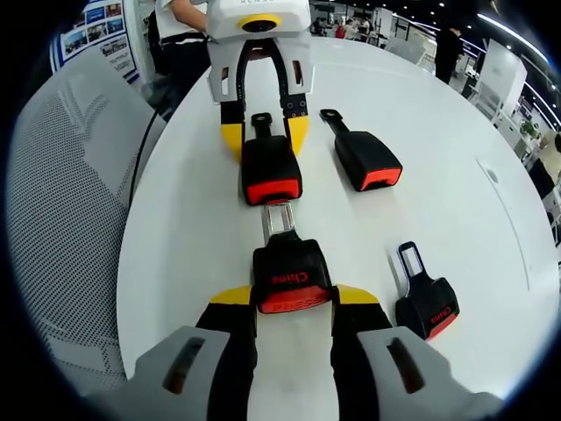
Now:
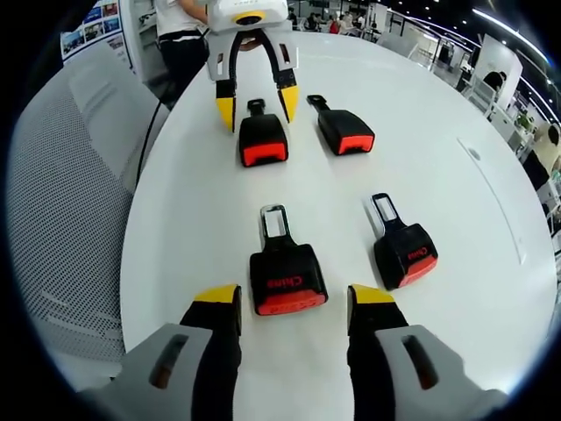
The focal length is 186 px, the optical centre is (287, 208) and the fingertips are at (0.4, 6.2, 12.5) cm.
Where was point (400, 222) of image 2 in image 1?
[425, 276]
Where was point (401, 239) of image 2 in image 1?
[425, 299]
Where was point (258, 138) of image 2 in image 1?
[266, 172]
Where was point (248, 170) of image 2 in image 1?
[254, 208]
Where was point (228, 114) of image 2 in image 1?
[235, 144]
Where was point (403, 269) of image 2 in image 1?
[424, 334]
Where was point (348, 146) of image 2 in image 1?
[372, 181]
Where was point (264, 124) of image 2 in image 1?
[272, 150]
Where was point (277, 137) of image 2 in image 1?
[289, 171]
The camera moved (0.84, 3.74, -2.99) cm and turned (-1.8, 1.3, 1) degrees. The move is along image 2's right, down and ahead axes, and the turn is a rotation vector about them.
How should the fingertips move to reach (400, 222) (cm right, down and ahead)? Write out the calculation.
Same point in image 1: (425, 276)
Lens distortion: too large to triangulate
Depth ≈ 15.0 cm
Right of the camera ≈ 10.5 cm
Down from the camera ≈ 1.3 cm
Offset = (right, down, depth) − fingertips = (10.5, 1.3, 15.0) − (0.4, 6.2, 12.5) = (10.1, -4.9, 2.5) cm
Would closing now pinch that exact spot? no
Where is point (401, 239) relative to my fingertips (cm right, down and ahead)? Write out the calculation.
Same point in image 1: (425, 299)
Lens distortion: too large to triangulate
Depth ≈ 13.1 cm
Right of the camera ≈ 9.3 cm
Down from the camera ≈ 2.6 cm
Offset = (right, down, depth) − fingertips = (9.3, 2.6, 13.1) − (0.4, 6.2, 12.5) = (8.9, -3.6, 0.6) cm
Would closing now pinch that exact spot? no
